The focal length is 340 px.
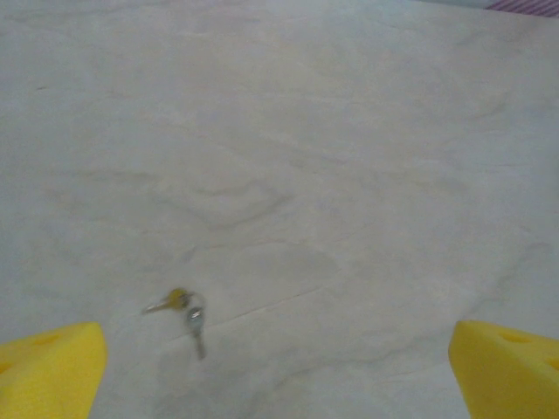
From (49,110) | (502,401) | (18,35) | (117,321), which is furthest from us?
(18,35)

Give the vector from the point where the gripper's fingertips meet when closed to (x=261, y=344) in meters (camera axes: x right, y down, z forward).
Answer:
(-0.009, 0.048, 0.119)

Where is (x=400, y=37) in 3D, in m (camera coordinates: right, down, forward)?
(0.123, -0.169, 0.333)

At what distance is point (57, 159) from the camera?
0.787 feet

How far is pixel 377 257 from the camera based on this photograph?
9.58 inches

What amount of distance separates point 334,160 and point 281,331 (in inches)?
5.30

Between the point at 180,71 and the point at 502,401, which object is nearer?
the point at 502,401

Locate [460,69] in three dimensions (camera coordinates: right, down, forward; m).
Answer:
(0.180, -0.137, 0.328)

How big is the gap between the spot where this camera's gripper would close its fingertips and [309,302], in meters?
0.137

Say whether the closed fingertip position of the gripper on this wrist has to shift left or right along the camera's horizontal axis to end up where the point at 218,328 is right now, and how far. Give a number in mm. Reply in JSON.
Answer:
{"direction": "left", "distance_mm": 35}

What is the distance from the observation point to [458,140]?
295 millimetres

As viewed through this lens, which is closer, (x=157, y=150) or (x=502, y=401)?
(x=502, y=401)

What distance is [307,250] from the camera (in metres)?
0.238

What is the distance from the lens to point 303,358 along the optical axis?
21.2 centimetres

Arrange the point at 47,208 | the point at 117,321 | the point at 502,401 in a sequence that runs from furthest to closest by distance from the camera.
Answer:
1. the point at 47,208
2. the point at 117,321
3. the point at 502,401

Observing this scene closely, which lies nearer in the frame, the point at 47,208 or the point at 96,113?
the point at 47,208

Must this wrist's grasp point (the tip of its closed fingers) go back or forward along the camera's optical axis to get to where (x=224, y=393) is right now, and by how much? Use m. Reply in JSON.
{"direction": "forward", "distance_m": 0.106}

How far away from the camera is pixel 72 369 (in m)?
0.081

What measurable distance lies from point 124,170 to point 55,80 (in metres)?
0.099

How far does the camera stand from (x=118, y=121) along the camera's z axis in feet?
0.845

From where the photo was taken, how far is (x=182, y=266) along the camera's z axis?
0.733 ft

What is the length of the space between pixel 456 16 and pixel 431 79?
0.103 m

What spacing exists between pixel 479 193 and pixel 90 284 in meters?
0.294

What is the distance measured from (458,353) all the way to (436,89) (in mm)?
287

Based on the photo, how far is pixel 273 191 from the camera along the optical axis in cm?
25.3

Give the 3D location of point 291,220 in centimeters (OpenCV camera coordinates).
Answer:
(1.2, 0.7, 24.6)

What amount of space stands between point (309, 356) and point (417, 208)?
13.7 cm
